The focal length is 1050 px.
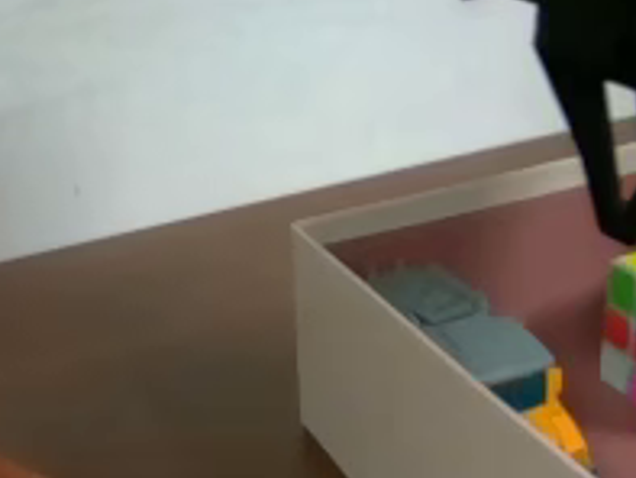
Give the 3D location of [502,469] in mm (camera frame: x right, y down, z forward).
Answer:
(51, 66, 307)

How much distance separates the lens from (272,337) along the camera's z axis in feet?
1.697

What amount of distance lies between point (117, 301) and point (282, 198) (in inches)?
6.30

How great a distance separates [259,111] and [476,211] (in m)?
0.247

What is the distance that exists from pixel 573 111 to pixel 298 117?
12.10 inches

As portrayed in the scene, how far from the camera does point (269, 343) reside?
1.675 feet

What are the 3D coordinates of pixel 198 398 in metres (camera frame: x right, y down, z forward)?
(-0.054, 0.072, 0.466)

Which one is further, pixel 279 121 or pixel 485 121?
pixel 485 121

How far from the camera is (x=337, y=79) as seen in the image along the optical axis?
0.671 metres

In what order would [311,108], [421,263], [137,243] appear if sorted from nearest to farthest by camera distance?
[421,263] < [137,243] < [311,108]

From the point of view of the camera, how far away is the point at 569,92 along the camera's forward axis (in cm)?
37.5

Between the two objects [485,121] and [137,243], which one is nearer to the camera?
[137,243]

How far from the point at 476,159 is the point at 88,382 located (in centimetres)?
33.6

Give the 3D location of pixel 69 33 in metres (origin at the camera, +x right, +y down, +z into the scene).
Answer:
(-0.140, -0.115, 0.585)

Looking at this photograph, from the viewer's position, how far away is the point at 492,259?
45.1 cm

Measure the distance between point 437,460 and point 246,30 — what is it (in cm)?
36.1

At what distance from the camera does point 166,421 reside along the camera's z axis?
450 mm

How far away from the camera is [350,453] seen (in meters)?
0.405

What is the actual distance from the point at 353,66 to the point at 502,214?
0.832 feet

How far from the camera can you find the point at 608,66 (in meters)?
0.356

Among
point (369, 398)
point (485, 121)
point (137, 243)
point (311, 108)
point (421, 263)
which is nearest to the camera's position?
point (369, 398)

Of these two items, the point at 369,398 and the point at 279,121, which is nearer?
the point at 369,398

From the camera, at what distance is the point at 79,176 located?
615mm
